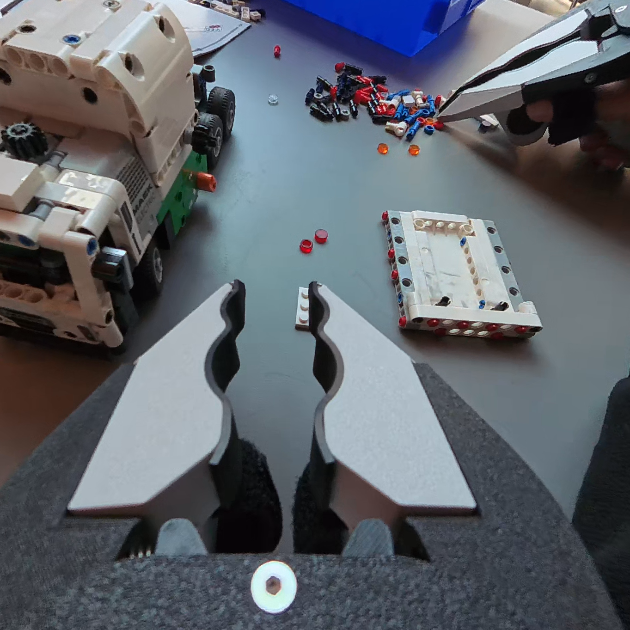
1. depth check: point x=319, y=67 beyond point x=129, y=145? True or false?
true
2. Is point x=218, y=157 at a shallower depth than point x=571, y=506? True or false?
false
3. Compare the depth of point x=394, y=323 and point x=323, y=146. Which is farther?
point x=323, y=146
4. What distance separates point x=571, y=506 from point x=319, y=67 in inches? Roughly is fine.
about 15 in
5. Could you tell me how far apart point x=394, y=323 and point x=218, y=157 really are in inches? Roughly is fine.
about 7 in
6. Depth estimate for point x=180, y=266, please. Give it in inches. Roughly is fine.
about 8 in
